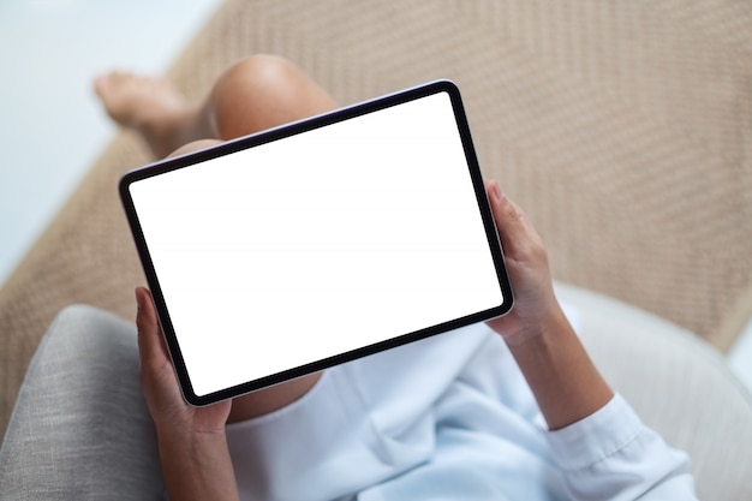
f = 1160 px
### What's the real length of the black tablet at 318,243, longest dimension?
24.6 centimeters

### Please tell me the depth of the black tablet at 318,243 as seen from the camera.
82.6 centimeters

